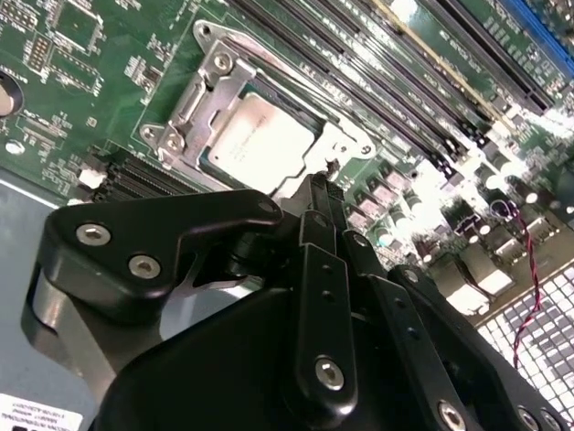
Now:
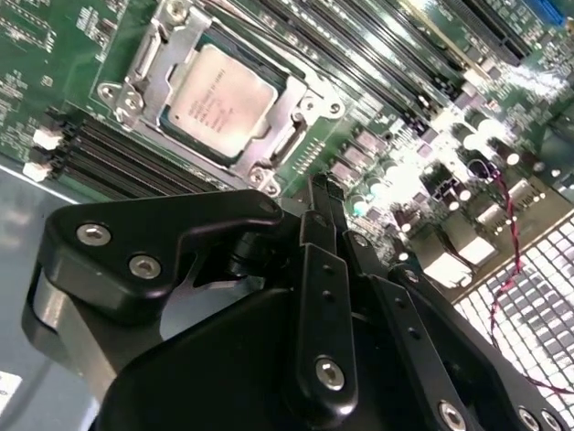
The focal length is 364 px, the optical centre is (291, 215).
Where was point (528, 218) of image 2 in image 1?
[544, 252]
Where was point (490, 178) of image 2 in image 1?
[510, 216]
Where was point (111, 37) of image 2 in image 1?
[156, 83]
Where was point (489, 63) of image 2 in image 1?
[513, 111]
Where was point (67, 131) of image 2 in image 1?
[111, 170]
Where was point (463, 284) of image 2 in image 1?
[481, 312]
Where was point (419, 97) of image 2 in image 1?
[447, 141]
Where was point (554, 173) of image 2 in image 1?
[569, 210]
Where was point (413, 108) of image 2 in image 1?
[440, 150]
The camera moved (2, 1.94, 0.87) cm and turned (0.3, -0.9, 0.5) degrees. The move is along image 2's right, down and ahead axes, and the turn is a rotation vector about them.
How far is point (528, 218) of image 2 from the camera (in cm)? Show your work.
In image 1: (544, 252)
Lens distortion: small
Without the rotation = (544, 252) rotated by (-0.3, 0.9, -0.5) degrees = (553, 252)
Shift in y = 252 − 218 = 34 px
Pixels from centre = 252 − 215 = 37 px
Depth = (focal length × move down − pixels from centre × move ahead) ÷ shift = (364 × 1.94 − 37 × 0.87) ÷ 34 = (706.16 − 32.19) ÷ 34 = 673.97 ÷ 34 = 19.8 cm
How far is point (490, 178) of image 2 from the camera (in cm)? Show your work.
In image 1: (510, 216)
Lens distortion: small
Without the rotation = (510, 216) rotated by (-0.3, 0.9, -0.5) degrees = (518, 216)
Shift in y = 216 − 178 = 38 px
Pixels from centre = 216 − 215 = 1 px
Depth = (focal length × move down − pixels from centre × move ahead) ÷ shift = (364 × 1.94 − 1 × 0.87) ÷ 38 = (706.16 − 0.87) ÷ 38 = 705.29 ÷ 38 = 18.6 cm
